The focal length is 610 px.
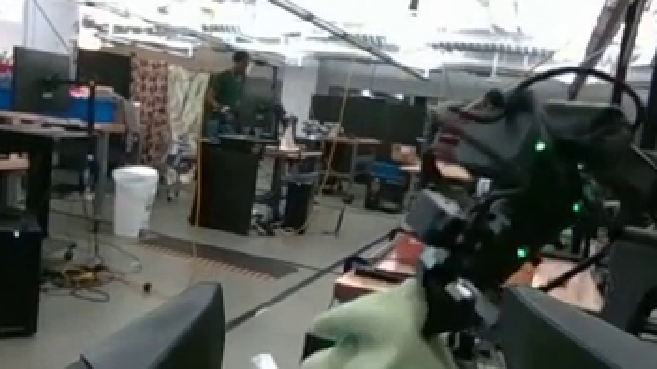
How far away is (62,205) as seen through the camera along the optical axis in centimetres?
547.2

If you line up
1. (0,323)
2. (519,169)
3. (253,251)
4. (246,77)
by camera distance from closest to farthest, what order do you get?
1. (519,169)
2. (0,323)
3. (253,251)
4. (246,77)

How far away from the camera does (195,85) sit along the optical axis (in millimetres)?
6010

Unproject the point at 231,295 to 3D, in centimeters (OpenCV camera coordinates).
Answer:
(-68.6, 77.9, 423.1)

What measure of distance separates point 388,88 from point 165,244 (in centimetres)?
267.0

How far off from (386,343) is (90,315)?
346.3 centimetres

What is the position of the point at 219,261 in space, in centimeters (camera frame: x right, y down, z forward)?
(-91.3, 64.7, 505.8)

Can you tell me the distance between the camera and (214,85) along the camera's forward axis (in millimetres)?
6031

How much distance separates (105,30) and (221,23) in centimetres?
114.0

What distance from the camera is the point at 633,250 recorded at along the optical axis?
0.665 m

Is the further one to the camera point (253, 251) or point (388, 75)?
point (388, 75)

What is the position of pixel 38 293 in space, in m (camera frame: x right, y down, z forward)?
(-1.548, 0.579, 3.165)

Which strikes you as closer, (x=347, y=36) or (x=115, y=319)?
(x=115, y=319)

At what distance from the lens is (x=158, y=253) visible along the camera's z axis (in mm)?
5012

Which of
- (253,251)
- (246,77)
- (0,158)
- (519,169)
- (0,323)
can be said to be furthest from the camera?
(246,77)

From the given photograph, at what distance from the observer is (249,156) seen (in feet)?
19.679

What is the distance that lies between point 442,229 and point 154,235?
17.804 ft

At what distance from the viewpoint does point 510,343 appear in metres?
0.100

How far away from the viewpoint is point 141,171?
17.795 feet

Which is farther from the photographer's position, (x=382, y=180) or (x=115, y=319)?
(x=382, y=180)

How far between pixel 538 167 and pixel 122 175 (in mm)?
5308

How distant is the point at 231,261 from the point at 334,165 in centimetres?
187.2

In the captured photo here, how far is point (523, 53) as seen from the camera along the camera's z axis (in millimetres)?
5821
